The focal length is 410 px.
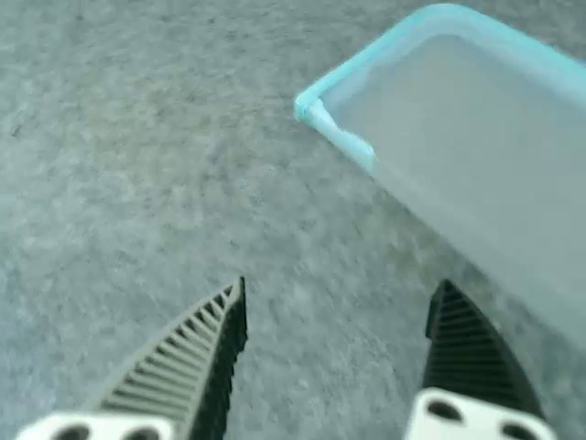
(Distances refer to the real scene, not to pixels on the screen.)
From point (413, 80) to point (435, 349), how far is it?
0.637ft

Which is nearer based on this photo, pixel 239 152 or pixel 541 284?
pixel 541 284

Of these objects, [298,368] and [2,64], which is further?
[2,64]

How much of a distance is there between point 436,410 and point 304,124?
0.647 ft

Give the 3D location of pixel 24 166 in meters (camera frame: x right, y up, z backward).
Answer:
(-0.173, 0.036, -0.267)

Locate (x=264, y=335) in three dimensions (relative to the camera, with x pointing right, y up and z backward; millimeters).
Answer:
(-15, -61, -223)

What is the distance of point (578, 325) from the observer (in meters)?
0.206

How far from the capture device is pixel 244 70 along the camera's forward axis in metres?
0.264

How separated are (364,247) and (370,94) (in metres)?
0.093

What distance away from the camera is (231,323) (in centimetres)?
10.9

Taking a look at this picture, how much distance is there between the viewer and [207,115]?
0.850 feet

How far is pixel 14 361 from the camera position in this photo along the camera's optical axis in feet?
0.783

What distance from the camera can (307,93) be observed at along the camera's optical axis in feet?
0.834

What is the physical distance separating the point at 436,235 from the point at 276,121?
0.115 metres

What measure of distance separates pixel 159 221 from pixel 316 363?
0.121 meters

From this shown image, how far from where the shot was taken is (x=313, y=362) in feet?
0.713

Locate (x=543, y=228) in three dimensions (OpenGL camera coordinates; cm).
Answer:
(13.2, -0.4, -21.8)

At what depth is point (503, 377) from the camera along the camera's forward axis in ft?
0.273

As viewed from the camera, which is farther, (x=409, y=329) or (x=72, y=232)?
(x=72, y=232)

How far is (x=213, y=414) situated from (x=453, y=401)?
0.049 m

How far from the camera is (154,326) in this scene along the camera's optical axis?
0.231m
